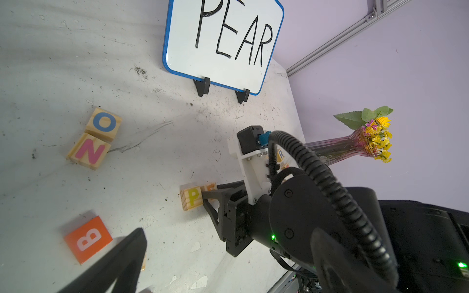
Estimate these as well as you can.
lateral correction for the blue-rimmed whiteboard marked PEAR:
Left by 0.016 m
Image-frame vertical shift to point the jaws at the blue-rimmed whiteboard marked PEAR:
Up
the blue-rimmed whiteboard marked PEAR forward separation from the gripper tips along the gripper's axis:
0.331 m
